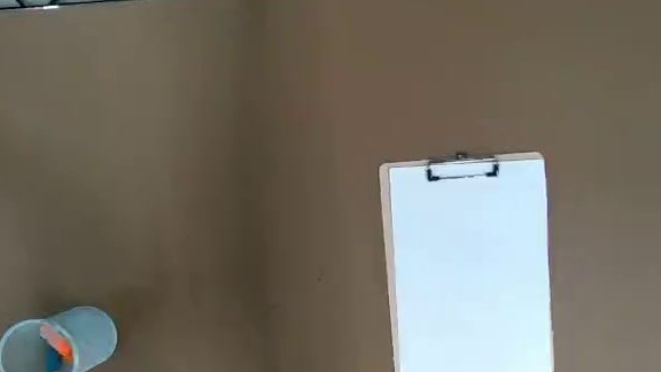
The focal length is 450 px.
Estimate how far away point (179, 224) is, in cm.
59.0
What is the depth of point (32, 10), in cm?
56.9
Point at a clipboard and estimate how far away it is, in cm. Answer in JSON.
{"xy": [473, 273], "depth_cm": 60.2}
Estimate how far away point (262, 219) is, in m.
0.593
